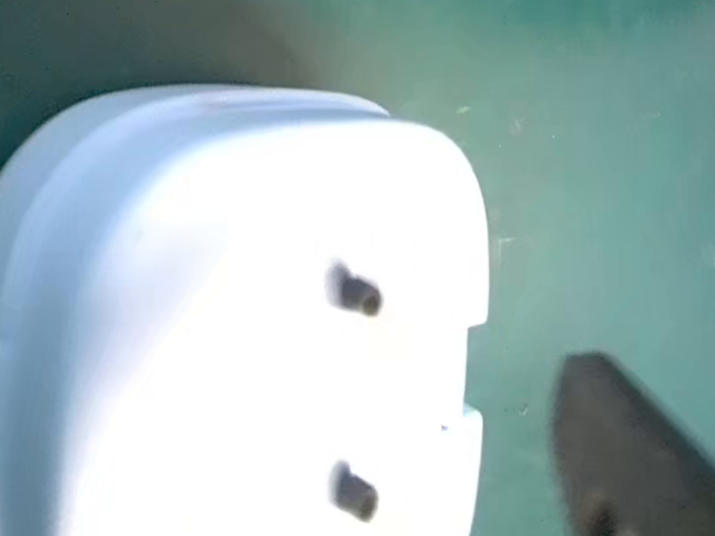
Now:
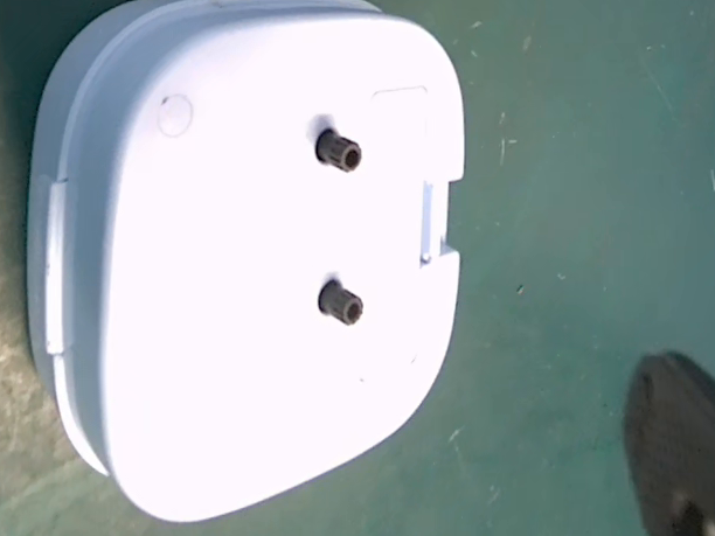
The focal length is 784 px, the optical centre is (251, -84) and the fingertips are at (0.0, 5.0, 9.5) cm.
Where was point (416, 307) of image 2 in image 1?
[436, 487]
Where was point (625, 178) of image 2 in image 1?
[626, 264]
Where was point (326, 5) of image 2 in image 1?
[328, 107]
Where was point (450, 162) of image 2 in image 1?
[474, 301]
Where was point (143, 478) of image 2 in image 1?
out of view
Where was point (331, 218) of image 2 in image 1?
[345, 382]
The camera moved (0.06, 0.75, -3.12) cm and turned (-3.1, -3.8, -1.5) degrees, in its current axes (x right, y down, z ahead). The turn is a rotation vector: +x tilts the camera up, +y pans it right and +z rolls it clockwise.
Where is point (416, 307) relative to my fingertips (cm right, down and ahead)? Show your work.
In image 1: (436, 487)
Lens distortion: small
Without the rotation = (436, 487) rotated by (3.1, 3.8, 1.5) degrees = (470, 439)
Disparity in y = 439 - 307 = 132 px
Pixels from centre = 439 - (-84) = 523 px
Depth = (focal length * move down - pixels from centre * move ahead) / disparity = (784 * 0.75 - 523 * (-3.12)) / 132 = (588 - (-1631.76)) / 132 = 2219.76 / 132 = 16.8 cm
Right of the camera ≈ 3.5 cm
Down from the camera ≈ 7.8 cm
From the fingertips = (right, down, depth) - fingertips = (3.5, 7.8, 16.8) - (0.0, 5.0, 9.5) = (3.5, 2.8, 7.3) cm
Is that point where the fingertips would close? no
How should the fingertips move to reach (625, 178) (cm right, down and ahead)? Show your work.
In image 1: (626, 264)
Lens distortion: small
Without the rotation = (626, 264) rotated by (3.1, 3.8, 1.5) degrees = (674, 236)
Disparity in y = 236 - 178 = 58 px
Pixels from centre = 236 - (-84) = 320 px
Depth = (focal length * move down - pixels from centre * move ahead) / disparity = (784 * 0.75 - 320 * (-3.12)) / 58 = (588 - (-998.4)) / 58 = 1586.4 / 58 = 27.4 cm
Right of the camera ≈ 13.1 cm
Down from the camera ≈ 8.5 cm
From the fingertips = (right, down, depth) - fingertips = (13.1, 8.5, 27.4) - (0.0, 5.0, 9.5) = (13.1, 3.5, 17.9) cm
Is that point where the fingertips would close? no
